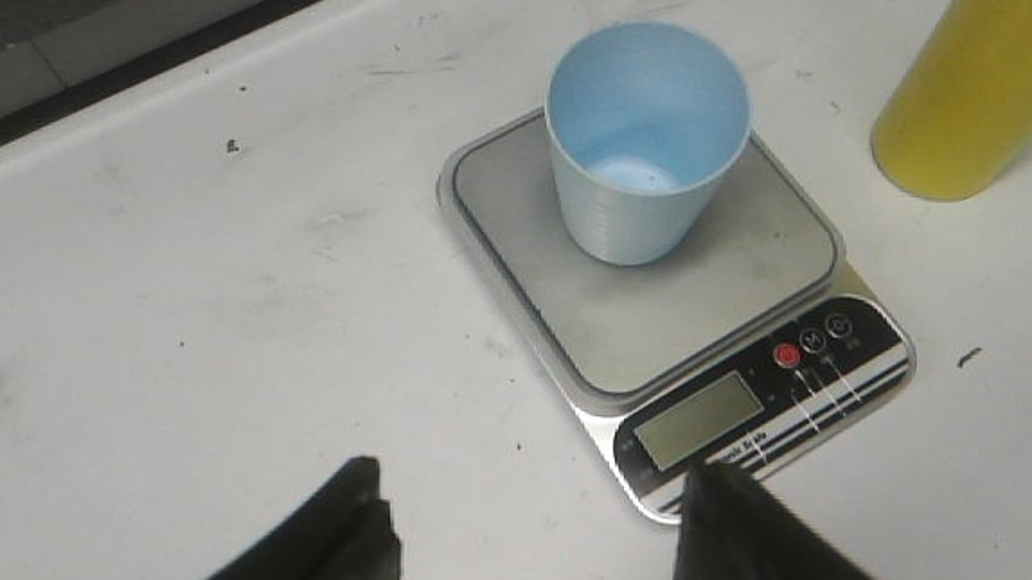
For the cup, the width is 7.3 cm.
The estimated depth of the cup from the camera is 36.1 cm.
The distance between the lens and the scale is 39.0 cm.
